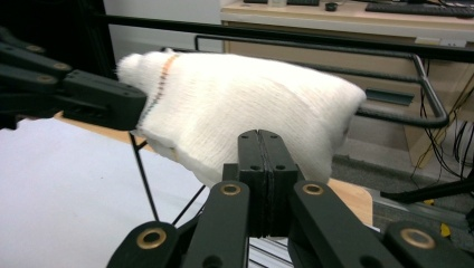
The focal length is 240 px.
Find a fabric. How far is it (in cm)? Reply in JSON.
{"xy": [246, 105], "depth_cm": 12.5}
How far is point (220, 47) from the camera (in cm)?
144.4
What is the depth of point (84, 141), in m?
0.537
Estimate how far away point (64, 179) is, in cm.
44.1
